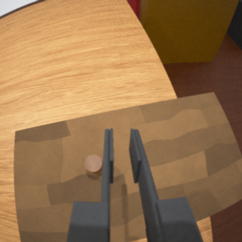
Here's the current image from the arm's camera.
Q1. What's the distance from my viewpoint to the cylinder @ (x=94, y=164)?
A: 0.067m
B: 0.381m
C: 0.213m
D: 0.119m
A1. C

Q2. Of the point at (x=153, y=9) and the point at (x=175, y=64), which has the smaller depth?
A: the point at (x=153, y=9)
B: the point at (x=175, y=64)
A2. A

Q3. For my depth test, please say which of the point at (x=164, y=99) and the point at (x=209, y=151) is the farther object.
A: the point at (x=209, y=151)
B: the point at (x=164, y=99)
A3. B

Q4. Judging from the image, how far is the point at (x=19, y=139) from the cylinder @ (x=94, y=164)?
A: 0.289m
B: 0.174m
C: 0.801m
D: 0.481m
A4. B

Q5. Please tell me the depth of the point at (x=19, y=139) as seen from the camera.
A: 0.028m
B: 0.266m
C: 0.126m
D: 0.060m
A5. B

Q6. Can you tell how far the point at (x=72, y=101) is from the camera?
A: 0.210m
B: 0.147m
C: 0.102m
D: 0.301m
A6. D

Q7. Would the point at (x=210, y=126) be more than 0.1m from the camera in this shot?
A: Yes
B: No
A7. A

